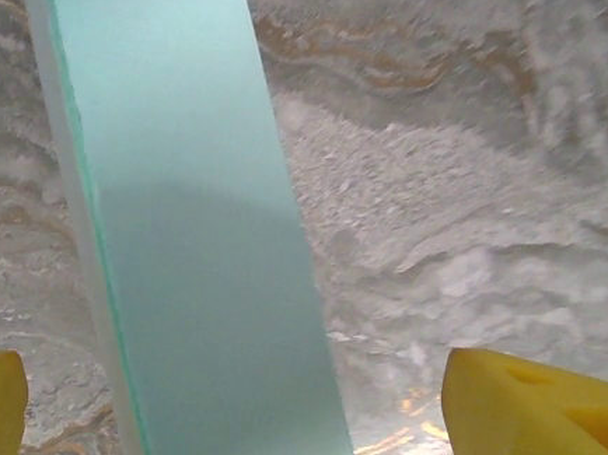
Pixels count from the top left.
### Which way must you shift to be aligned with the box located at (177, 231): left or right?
Left

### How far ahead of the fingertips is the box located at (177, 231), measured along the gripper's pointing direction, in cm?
2.2 cm

